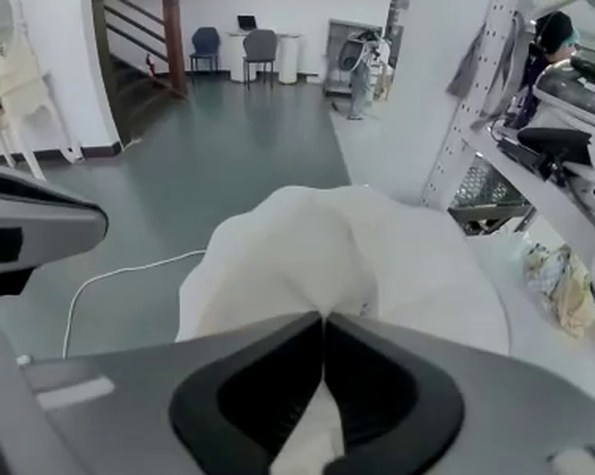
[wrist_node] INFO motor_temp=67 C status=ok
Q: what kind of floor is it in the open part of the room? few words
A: Smooth grey-green floor
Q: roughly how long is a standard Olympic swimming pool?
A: An Olympic swimming pool is 50 metres long.
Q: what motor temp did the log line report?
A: 67 C
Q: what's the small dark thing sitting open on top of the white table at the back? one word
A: Laptop
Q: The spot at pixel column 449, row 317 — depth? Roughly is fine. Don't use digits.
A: Forty centimetres
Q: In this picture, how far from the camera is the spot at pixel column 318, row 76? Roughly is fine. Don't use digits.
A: Three hundred fourteen centimetres
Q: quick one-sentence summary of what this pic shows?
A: A black gripper is up against a big soft-looking white item in an indoor room, with stairs and furniture behind and cluttered shelving on the right.
